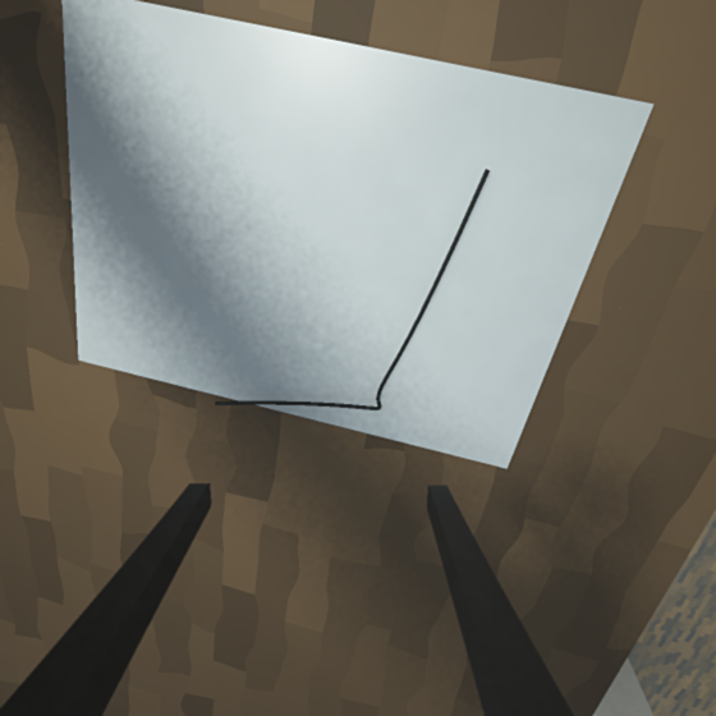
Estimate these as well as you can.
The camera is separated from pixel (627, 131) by 0.296 m.
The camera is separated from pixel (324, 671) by 0.537 m.
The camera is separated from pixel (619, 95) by 0.291 m.
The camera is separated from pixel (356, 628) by 0.503 m.
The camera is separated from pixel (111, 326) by 0.406 m.
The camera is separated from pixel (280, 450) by 0.430 m.
